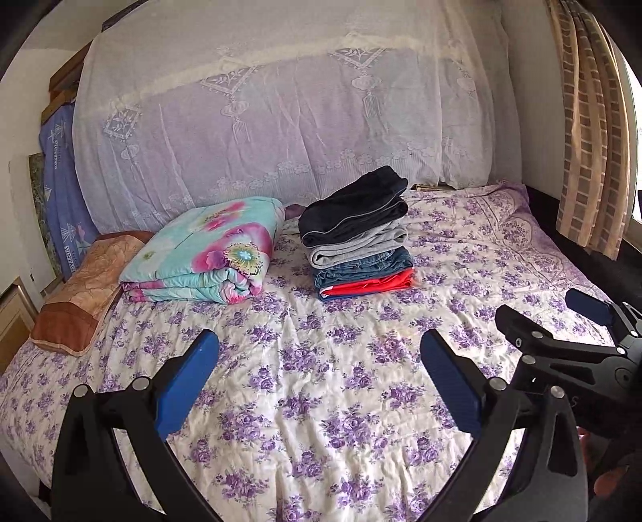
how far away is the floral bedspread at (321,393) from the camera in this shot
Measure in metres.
I'd say 0.343 m.
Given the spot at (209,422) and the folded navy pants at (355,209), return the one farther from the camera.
That's the folded navy pants at (355,209).
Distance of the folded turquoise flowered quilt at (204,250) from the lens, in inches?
It's about 21.4 in away.
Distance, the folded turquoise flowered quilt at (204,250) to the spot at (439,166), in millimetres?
Best guess: 792 mm.
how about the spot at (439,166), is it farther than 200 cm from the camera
No
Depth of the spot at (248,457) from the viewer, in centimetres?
About 23.8 cm.
